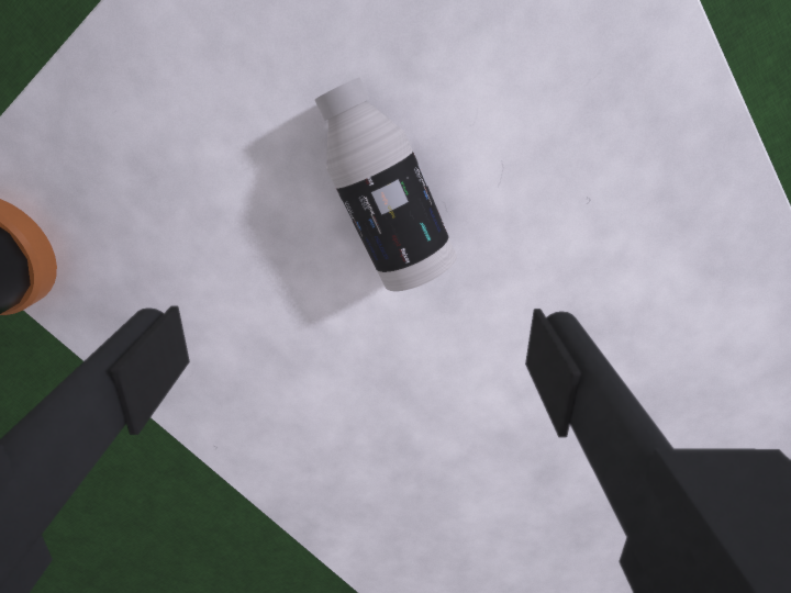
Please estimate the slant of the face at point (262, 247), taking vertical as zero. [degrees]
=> around 90 deg
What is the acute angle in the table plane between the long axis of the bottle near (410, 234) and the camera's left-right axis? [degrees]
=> around 66 deg
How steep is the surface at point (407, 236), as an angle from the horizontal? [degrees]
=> around 10 deg
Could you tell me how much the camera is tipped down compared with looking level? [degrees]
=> around 65 deg
